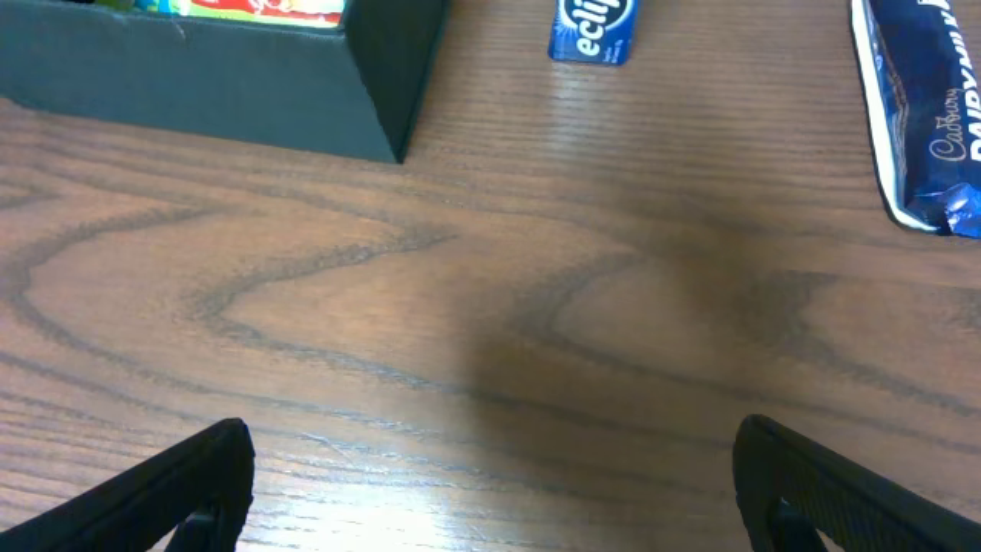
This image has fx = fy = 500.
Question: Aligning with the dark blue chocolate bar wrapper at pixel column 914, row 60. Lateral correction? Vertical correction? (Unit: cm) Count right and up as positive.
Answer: (18.3, 6.7)

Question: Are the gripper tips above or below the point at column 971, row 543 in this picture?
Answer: above

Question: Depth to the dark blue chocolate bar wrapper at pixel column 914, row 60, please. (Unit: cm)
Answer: 21.2

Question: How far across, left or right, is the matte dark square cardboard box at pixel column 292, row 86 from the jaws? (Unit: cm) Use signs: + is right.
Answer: -7.5

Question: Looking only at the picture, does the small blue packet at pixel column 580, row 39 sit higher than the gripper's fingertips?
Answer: yes

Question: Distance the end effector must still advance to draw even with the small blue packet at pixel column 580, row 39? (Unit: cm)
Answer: 18.4

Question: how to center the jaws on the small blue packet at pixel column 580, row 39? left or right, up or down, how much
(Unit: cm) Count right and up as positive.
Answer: (4.3, 7.5)

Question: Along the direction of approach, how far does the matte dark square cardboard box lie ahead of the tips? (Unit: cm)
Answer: 13.0

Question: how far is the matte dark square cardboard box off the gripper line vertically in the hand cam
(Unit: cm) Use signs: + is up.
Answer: 5.8

